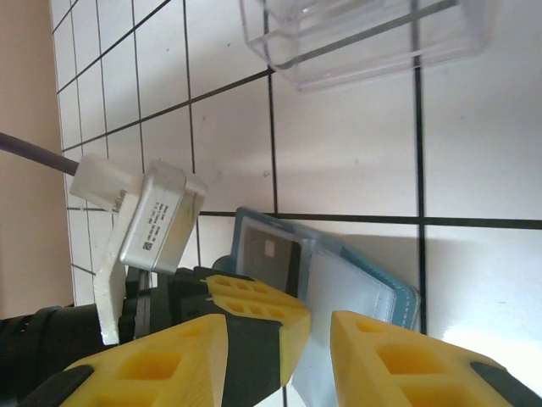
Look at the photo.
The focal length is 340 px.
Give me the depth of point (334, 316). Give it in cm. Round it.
9 centimeters
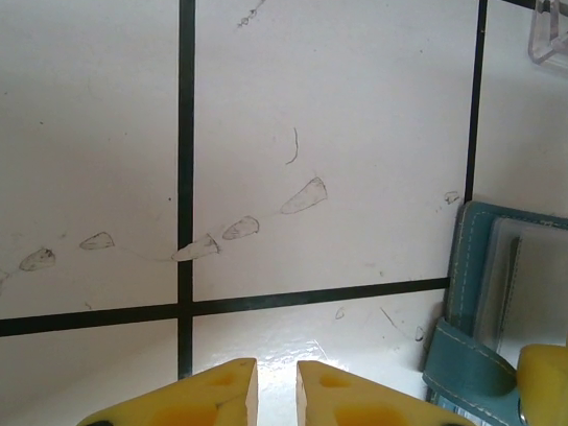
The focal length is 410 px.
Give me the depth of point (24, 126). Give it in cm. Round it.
9 centimeters
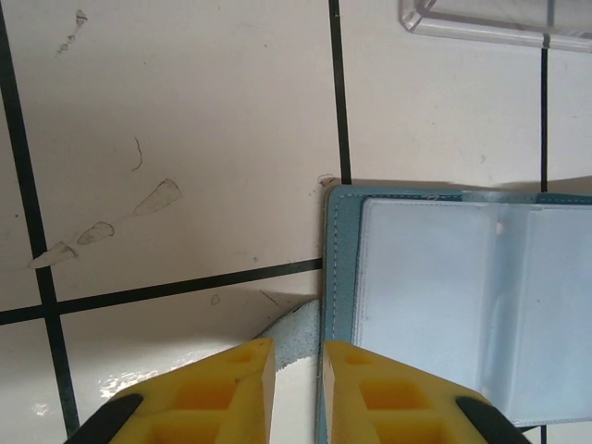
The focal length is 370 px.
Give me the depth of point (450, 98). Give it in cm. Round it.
15 centimeters
